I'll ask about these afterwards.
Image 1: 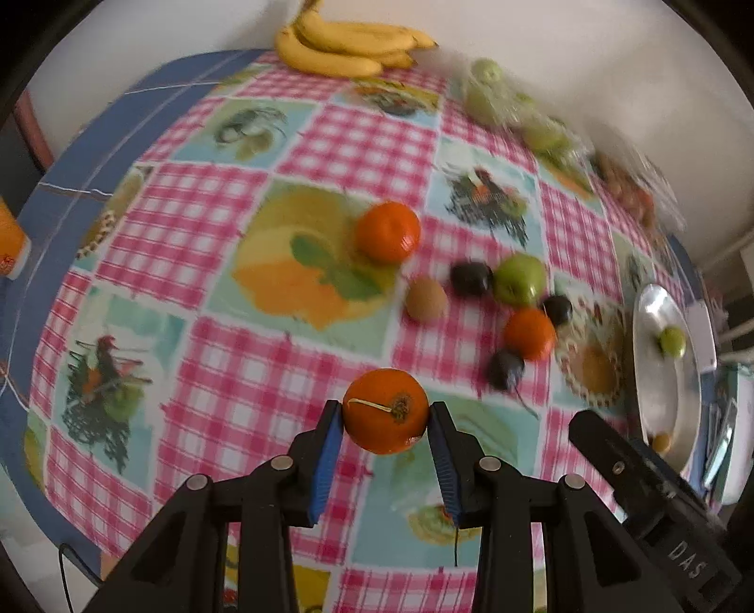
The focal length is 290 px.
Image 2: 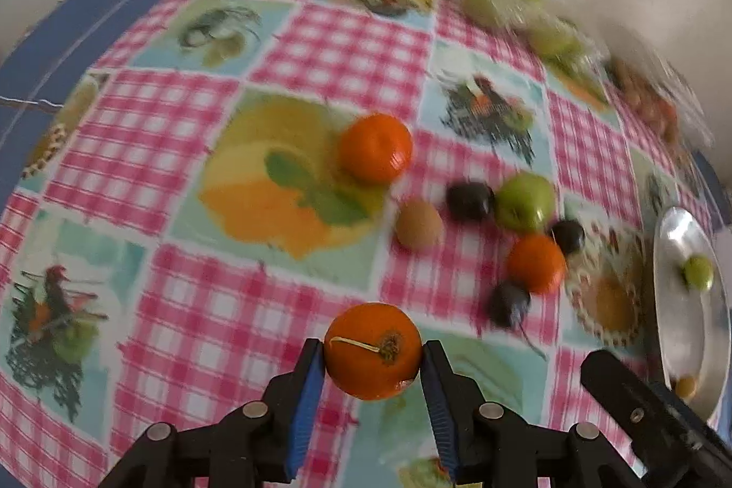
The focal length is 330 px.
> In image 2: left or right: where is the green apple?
right
